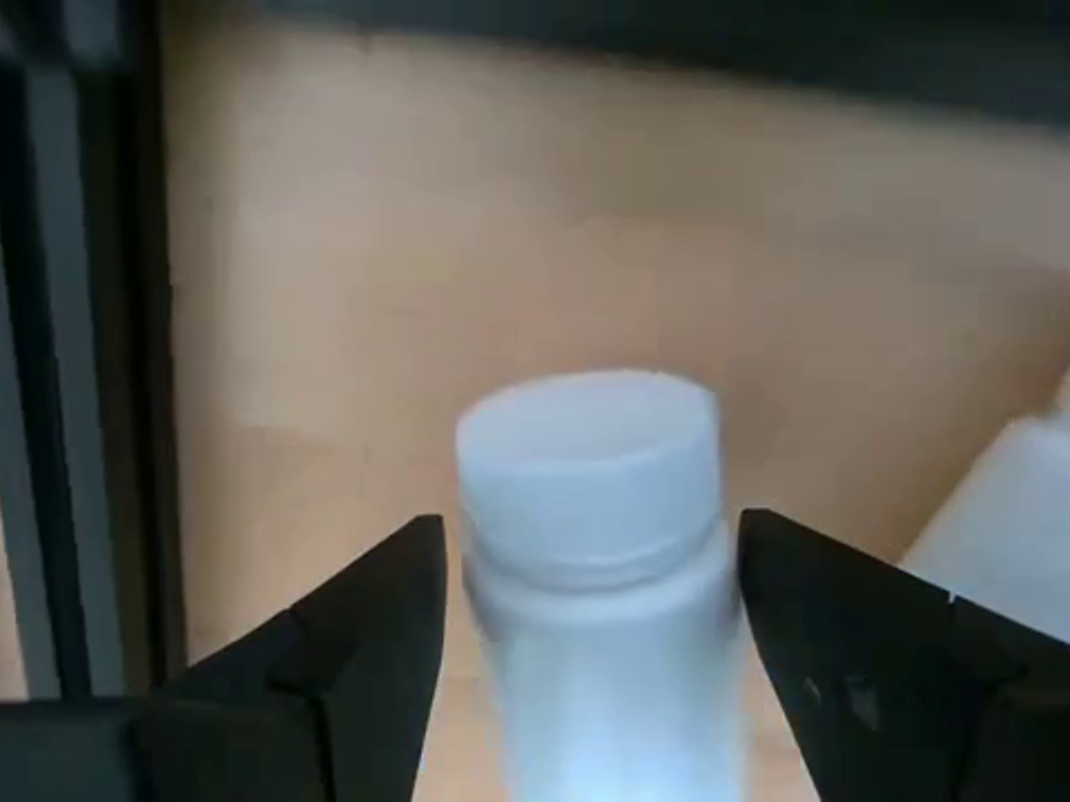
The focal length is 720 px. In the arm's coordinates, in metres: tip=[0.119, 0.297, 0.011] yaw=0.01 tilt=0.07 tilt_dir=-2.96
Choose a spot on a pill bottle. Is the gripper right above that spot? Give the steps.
Pill bottle: at (587, 560)
Spot straight below the gripper: (587, 534)
Offset right in the picture ≈ -0.001 m
Offset up in the picture ≈ 0.006 m (measured parallel to the ground, though from here the point appears below the landing spot)
Picture right, in the arm's axes = (cos(yaw), sin(yaw)) = (cos(0.01), sin(0.01)) = (1.000, 0.010)
Picture up, in the arm's axes = (-sin(yaw), cos(yaw)) = (-0.010, 1.000)
Move = offset right × picture right + offset up × picture up = -0.001 × (1.000, 0.010) + 0.006 × (-0.010, 1.000) = (-0.001, 0.006) m
Target = tip + move = (0.119, 0.297) + (-0.001, 0.006) = (0.118, 0.303) m
Length of the move = √((-0.001)² + 0.006²) = 0.006 m
Lined up (within 0.02 m)? 0.006 < 0.02, so yes
